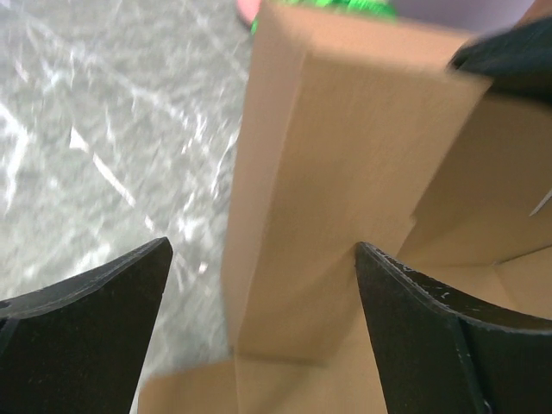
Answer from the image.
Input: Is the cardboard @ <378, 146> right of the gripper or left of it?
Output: Right
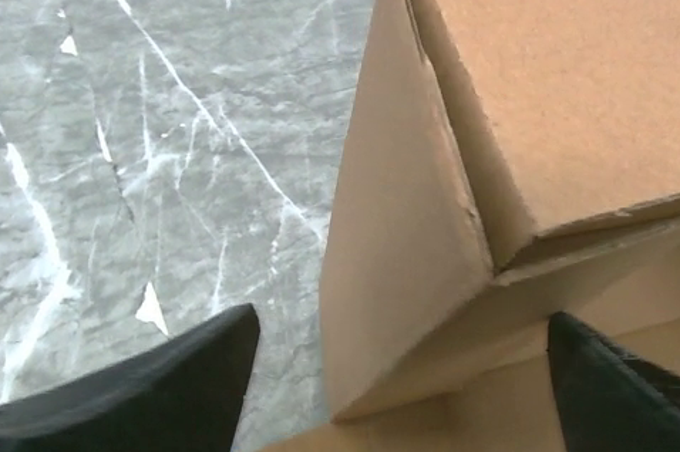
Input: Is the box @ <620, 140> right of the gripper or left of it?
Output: Right
